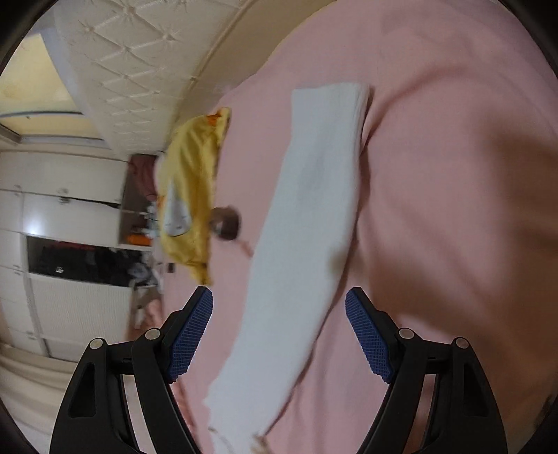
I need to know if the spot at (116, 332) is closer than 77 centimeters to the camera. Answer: nope
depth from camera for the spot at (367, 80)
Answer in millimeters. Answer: about 125 millimeters
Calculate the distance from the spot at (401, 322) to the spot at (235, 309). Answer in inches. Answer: about 10.9 inches
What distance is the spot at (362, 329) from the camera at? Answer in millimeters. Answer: about 88 millimeters
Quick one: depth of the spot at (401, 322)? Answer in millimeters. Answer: about 114 millimeters
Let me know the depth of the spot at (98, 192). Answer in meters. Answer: about 1.163 meters
